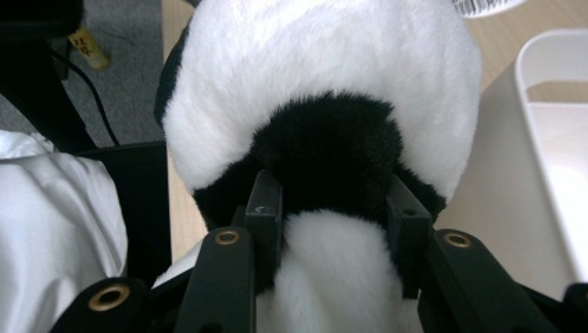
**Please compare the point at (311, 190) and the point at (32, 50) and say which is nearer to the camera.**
the point at (311, 190)

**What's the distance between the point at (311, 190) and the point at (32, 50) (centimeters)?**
41.3 centimetres

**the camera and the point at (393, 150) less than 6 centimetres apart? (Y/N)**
N

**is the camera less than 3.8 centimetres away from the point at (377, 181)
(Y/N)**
N

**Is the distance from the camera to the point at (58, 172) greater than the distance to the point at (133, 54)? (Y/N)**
N

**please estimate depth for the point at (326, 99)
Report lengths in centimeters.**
7.9 centimetres

